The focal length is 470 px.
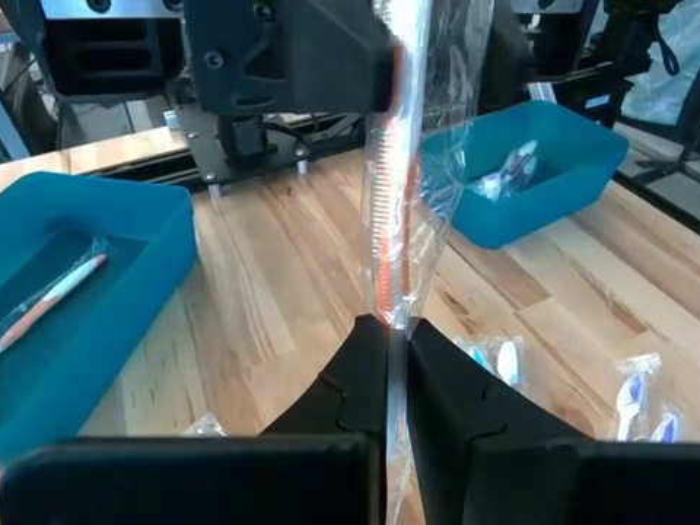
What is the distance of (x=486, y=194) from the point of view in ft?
1.367

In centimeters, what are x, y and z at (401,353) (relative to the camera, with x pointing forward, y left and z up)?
(9.0, -1.0, -1.8)

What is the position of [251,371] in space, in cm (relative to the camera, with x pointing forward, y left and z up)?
(36.7, 7.7, -8.5)

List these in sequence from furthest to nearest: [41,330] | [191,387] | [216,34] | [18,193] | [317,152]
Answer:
[317,152] > [18,193] > [41,330] > [191,387] > [216,34]

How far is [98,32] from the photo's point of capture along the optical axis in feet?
0.500

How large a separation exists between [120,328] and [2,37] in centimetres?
127.5

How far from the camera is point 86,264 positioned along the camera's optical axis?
1.438 ft

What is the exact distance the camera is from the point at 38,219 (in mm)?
469

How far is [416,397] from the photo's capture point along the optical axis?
0.081m

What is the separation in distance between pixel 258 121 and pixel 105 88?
395 mm

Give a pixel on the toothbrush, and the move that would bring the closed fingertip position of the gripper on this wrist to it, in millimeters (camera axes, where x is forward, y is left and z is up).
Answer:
(391, 323), offset (-9, 1, 7)

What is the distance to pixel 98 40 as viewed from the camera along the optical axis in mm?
154

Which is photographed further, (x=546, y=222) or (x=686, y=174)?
(x=686, y=174)

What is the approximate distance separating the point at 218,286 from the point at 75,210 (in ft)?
0.579

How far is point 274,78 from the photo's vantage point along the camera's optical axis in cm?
13.0

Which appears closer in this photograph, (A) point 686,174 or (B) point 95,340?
(B) point 95,340

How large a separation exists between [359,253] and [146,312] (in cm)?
20.0

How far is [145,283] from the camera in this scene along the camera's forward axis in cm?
37.8
